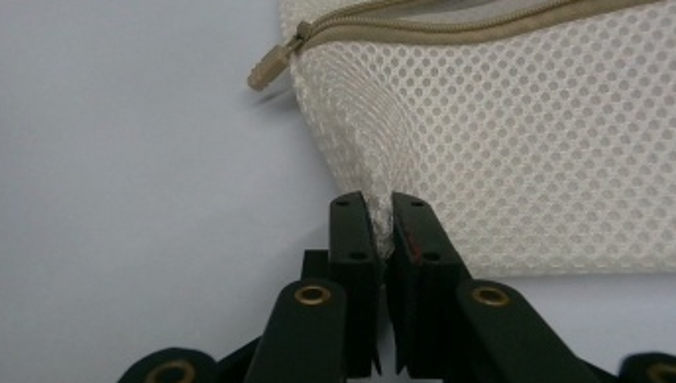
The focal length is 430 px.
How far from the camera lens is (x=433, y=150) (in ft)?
0.379

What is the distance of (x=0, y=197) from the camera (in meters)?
0.132

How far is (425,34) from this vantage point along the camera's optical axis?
13.8cm

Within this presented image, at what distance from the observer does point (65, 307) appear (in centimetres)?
11.3

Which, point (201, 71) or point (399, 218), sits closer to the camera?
point (399, 218)

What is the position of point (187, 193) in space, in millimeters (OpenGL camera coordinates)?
(-46, -1, -130)

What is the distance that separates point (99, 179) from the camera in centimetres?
13.5

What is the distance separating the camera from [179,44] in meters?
0.166

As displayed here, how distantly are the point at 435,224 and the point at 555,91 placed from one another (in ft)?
0.210

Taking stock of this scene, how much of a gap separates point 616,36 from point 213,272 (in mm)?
133

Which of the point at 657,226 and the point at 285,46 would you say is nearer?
the point at 657,226

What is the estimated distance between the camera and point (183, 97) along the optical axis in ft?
0.495

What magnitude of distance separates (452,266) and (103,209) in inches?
4.23

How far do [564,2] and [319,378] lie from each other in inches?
5.35

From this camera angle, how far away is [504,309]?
0.217ft

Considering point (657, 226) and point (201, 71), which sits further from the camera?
point (201, 71)

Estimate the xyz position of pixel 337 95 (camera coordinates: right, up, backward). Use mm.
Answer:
(0, 26, -117)

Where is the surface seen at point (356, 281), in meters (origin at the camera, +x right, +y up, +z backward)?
(0.003, -0.016, -0.074)

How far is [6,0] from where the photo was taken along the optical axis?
18.6 centimetres

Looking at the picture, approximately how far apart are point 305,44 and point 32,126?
100 millimetres

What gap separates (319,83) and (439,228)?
6.1cm
